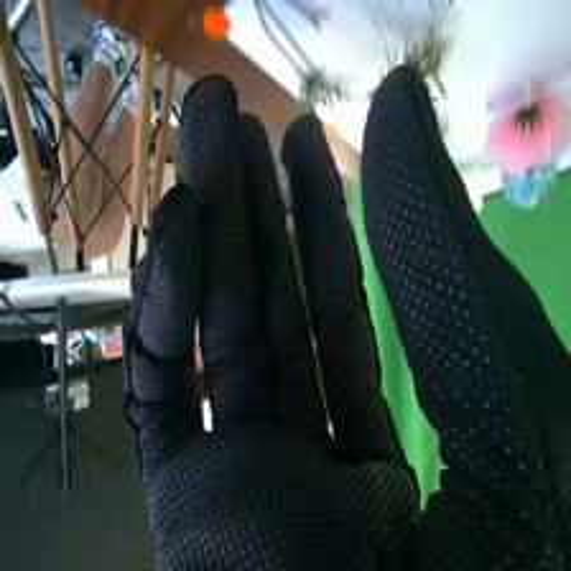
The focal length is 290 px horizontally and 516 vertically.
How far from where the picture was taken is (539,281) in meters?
1.052

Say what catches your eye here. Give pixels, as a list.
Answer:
- grey-white bar [65, 291]

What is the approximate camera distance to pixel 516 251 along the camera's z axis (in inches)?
42.98

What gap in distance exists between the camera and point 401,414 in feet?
4.401

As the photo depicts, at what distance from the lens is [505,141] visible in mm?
210

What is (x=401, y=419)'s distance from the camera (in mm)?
1341

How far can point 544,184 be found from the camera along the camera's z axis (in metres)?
0.289

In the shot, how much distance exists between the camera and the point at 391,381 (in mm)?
1369

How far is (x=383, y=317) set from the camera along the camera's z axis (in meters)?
1.392

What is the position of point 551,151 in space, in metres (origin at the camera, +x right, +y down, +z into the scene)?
(0.180, -0.051, 0.195)
